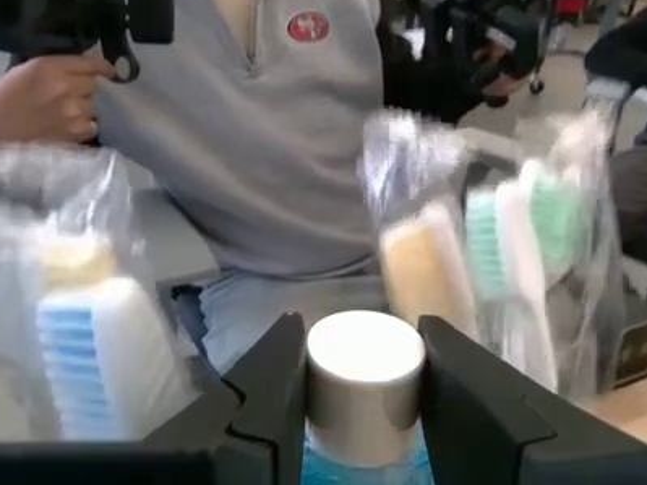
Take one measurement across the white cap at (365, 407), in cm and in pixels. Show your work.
True size ≈ 2.7 cm
Edge pixels: (364, 466), (367, 312)
Apparent size = √((367 − 364)² + (466 − 312)²) = 154 px
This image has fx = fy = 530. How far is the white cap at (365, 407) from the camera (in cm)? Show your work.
Distance = focal length × true size ÷ apparent size = 530 × 2.7 ÷ 154 = 9.3 cm
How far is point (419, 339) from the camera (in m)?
0.095
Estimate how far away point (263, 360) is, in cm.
8.3
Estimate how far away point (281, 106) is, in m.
0.666
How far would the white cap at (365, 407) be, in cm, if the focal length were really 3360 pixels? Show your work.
Distance = focal length × true size ÷ apparent size = 3360 × 2.7 ÷ 154 = 58.9 cm
